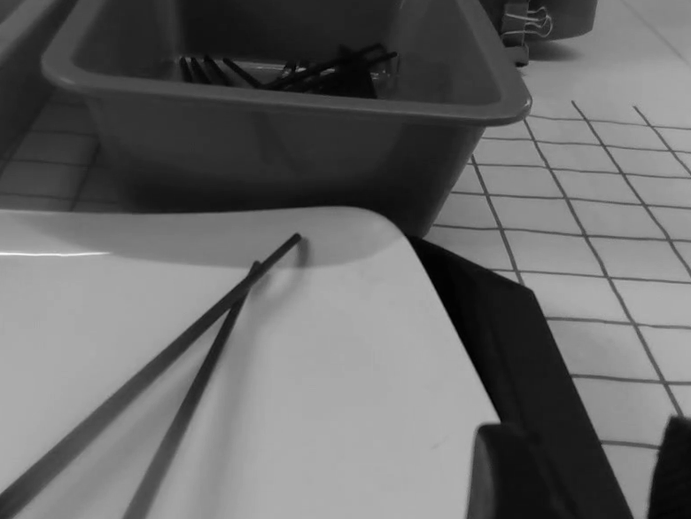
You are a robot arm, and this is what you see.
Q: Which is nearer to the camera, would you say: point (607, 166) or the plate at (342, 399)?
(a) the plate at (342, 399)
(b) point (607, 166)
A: (a) the plate at (342, 399)
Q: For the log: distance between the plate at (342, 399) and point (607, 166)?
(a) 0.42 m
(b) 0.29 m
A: (b) 0.29 m
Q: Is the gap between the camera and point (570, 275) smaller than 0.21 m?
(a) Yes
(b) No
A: (b) No
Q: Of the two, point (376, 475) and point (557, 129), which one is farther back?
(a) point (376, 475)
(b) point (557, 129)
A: (b) point (557, 129)
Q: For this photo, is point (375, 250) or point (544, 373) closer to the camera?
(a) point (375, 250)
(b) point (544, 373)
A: (b) point (544, 373)
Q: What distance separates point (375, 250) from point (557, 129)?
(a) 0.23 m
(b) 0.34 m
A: (a) 0.23 m
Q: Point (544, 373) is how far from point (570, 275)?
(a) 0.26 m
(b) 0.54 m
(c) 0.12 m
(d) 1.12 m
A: (c) 0.12 m
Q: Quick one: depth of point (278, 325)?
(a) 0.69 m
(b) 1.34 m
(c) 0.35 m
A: (c) 0.35 m
